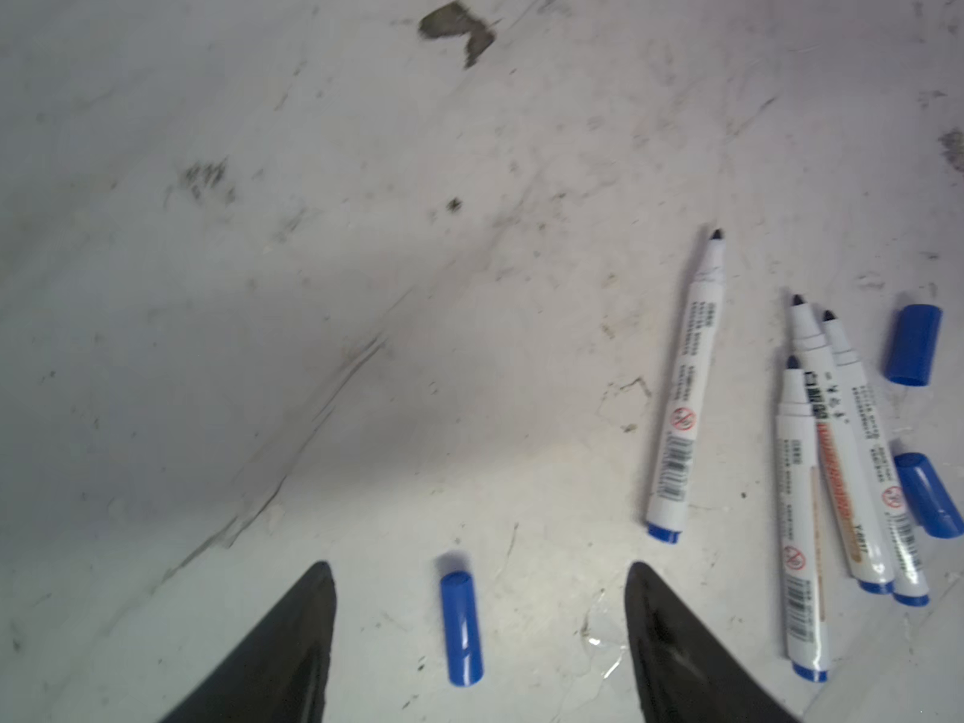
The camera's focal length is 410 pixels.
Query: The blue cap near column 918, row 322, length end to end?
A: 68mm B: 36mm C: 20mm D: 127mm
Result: B
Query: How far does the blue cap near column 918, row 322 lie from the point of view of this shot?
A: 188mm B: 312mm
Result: A
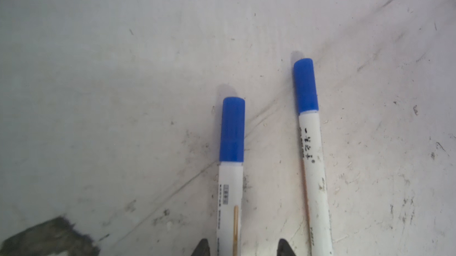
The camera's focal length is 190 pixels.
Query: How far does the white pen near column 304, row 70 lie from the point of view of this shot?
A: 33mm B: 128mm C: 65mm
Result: B
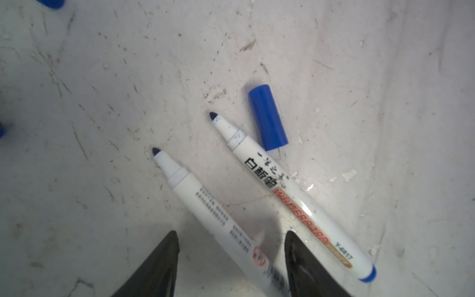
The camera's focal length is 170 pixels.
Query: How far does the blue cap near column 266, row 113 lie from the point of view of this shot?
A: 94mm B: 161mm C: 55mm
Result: A
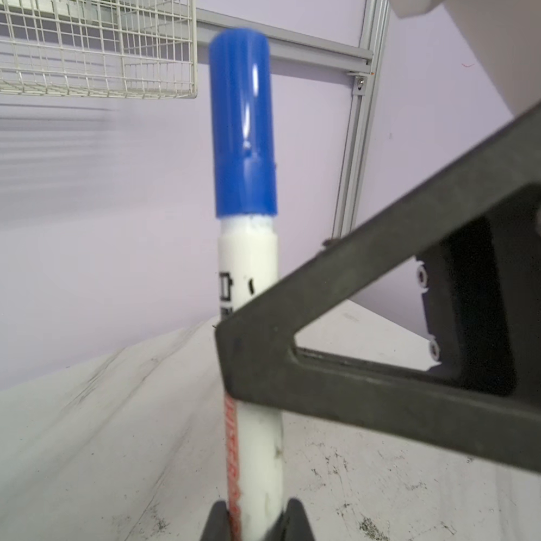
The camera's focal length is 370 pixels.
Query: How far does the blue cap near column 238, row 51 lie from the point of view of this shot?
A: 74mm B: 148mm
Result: A
